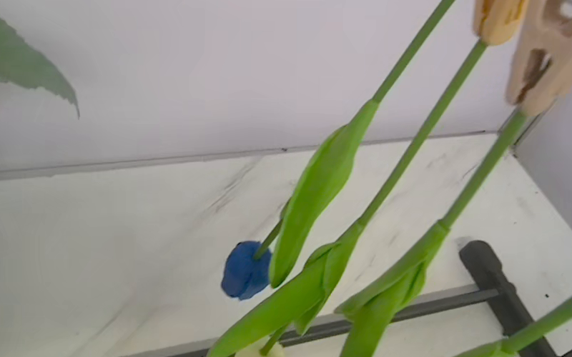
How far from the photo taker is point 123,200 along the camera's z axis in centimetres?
51.2

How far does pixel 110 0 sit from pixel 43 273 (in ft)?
0.790

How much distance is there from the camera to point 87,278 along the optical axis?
441 millimetres

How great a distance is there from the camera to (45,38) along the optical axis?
1.439 ft

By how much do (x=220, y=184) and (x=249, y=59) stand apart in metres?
0.136

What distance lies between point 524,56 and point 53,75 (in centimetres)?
24.2

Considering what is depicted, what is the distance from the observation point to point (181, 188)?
0.545 m

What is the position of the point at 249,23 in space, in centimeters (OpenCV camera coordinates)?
(-4.0, -14.7, 51.0)

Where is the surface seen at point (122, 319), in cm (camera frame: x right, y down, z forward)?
(-15.1, 12.2, 42.4)

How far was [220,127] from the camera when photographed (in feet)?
1.935

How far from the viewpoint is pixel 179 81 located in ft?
1.718

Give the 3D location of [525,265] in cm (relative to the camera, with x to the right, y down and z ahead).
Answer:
(30.6, 10.7, 62.9)

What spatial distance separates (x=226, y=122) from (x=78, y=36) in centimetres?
19.3

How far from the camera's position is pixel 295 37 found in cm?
54.6

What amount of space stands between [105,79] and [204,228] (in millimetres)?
174

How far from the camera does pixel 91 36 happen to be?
1.490 feet

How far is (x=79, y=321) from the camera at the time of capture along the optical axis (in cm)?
41.1
